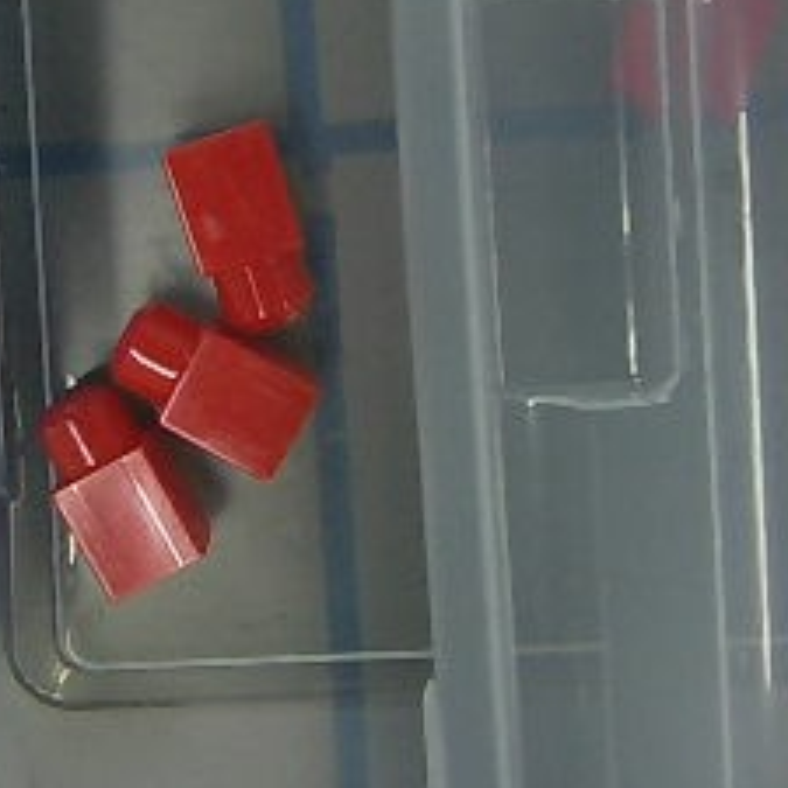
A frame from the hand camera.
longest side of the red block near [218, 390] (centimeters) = 5.8
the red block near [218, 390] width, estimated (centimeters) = 3.1
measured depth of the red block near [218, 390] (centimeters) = 45.7
